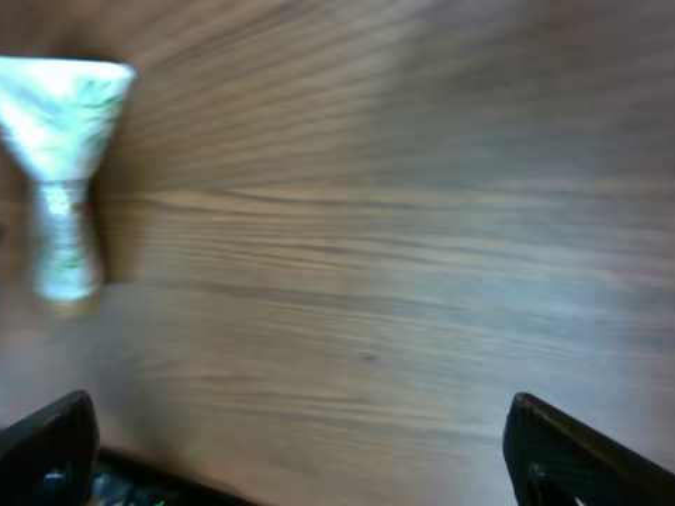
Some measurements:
How far do you have to raise or lower the gripper, in its own frame, to point straight at the white tube?
A) up: 0.04m
B) down: 0.04m
A
Determine if the end effector, advanced 0.08m along its pointing direction, would still be short of the white tube.
A) Yes
B) No
A
In this wrist-cam shot, is the white tube on the left or the right side of the fingers?
A) left
B) right
A
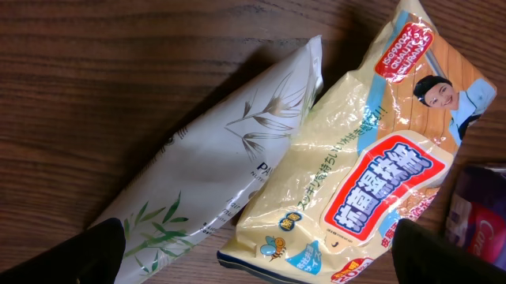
Determine if the end effector, advanced 0.1m along its pointing direction, would still be short of the yellow snack bag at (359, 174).
A) No
B) Yes
A
In this wrist-cam shot, is the purple package on the left or the right side of the fingers?
A) left
B) right
B
